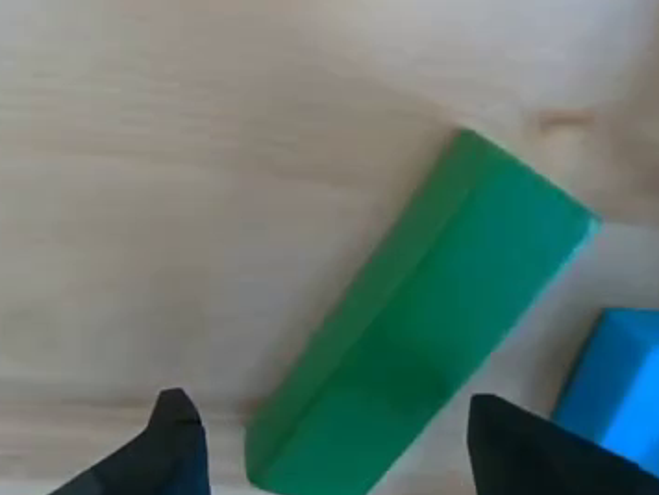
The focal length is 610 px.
- Suppose a toss meant for the blue block at (658,364) hit the green block at (485,238) instead. Did it go wide to the left or right of the target, as seen by the camera?
- left
- Sweeping across the image from its right edge, which of the blue block at (658,364) or the green block at (485,238) would the gripper draw level with first?
- the blue block
